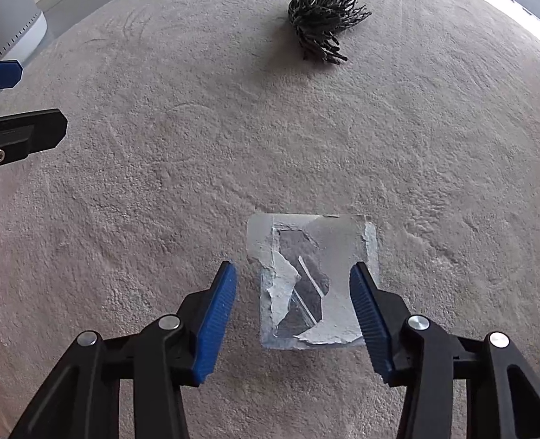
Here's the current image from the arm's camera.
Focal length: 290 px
Give me the direct distance from the point at (408, 107) to the point at (124, 137). Use mm. Answer: 265
The point at (124, 137) farther than the point at (402, 257) by, in mm? Answer: 39
Measure the straight-line distance from the point at (402, 257) to the point at (246, 93). Use mm. Answer: 190
is the point at (196, 302) more distant from the lens than the point at (301, 129)
Return a boolean. Answer: false
Judging from the image, how far is the point at (301, 129) from the point at (196, 302), in mm? Answer: 173
Distance of the point at (408, 107) from the lens, in mm? Answer: 235
What's the camera's distance to the point at (246, 93), in mm? Answer: 238
Camera distance of the point at (331, 125), in mm? Answer: 225
